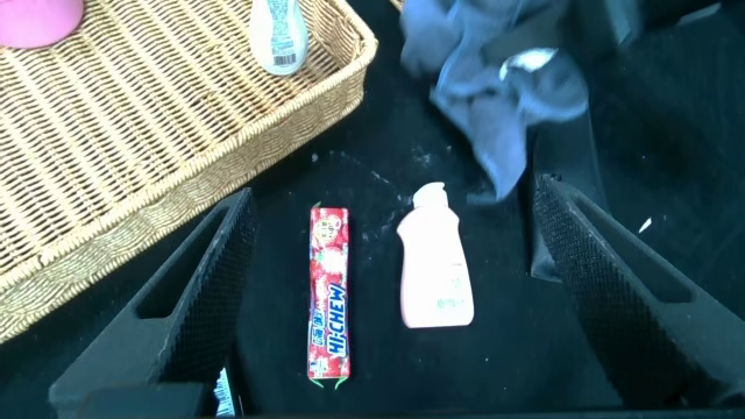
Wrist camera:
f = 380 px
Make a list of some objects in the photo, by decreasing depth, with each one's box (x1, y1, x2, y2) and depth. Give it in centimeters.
1. wicker basket: [0, 0, 377, 342], 30.3 cm
2. blue-gray cloth: [400, 0, 588, 201], 29.8 cm
3. white plastic bottle: [249, 0, 308, 76], 29.8 cm
4. white plastic bottle: [397, 183, 474, 328], 27.8 cm
5. red Hi-Chew candy pack: [307, 207, 350, 388], 26.7 cm

